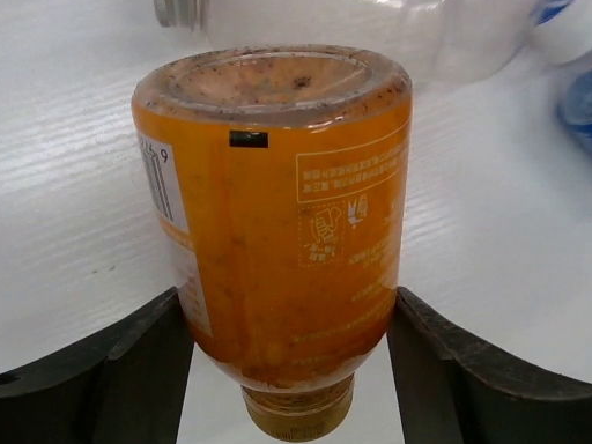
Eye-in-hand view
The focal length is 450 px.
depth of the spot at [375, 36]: 20.5 cm
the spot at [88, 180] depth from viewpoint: 19.3 cm
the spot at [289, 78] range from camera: 11.3 cm
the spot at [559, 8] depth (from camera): 18.0 cm
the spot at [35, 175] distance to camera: 18.9 cm
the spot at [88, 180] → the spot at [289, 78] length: 11.9 cm
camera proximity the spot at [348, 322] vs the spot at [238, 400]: the spot at [348, 322]
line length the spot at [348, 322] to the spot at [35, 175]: 15.0 cm
